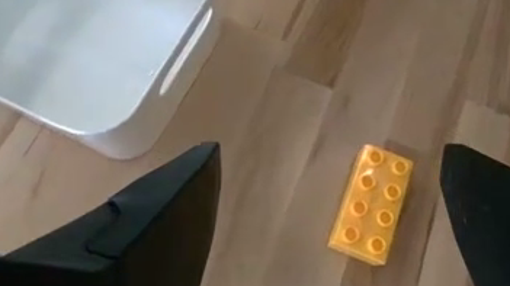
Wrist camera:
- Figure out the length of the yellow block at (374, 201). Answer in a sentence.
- A ruler laid along the yellow block at (374, 201) would read about 6.4 cm.
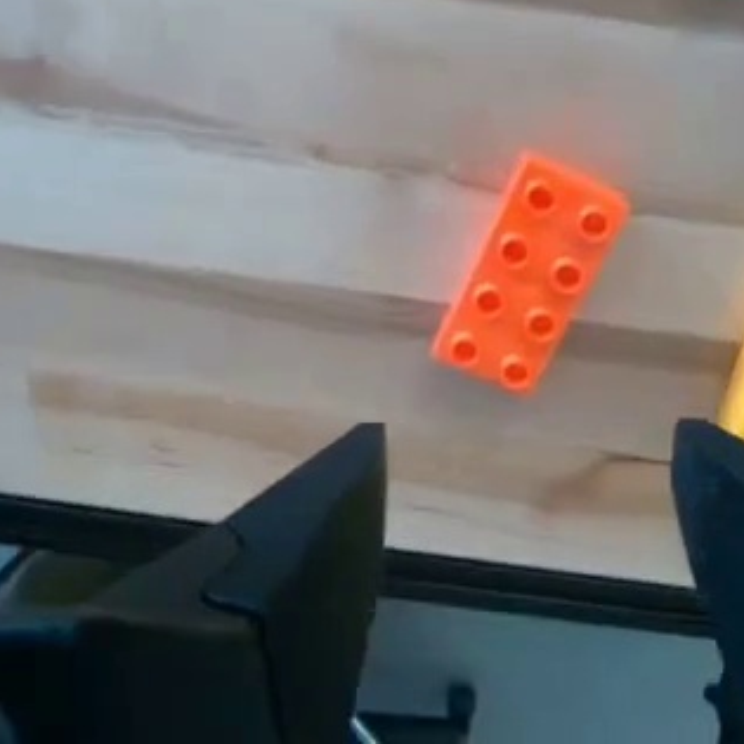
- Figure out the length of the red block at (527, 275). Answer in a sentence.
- A ruler laid along the red block at (527, 275) would read about 6.5 cm.
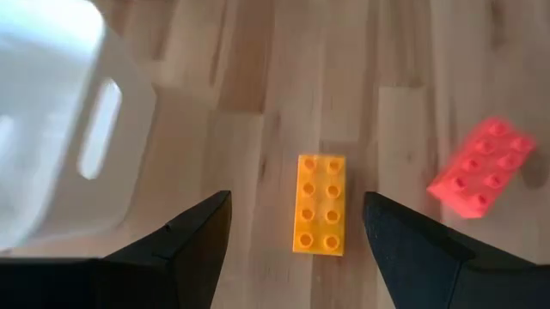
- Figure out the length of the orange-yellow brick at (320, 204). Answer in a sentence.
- A ruler laid along the orange-yellow brick at (320, 204) would read about 6.3 cm.
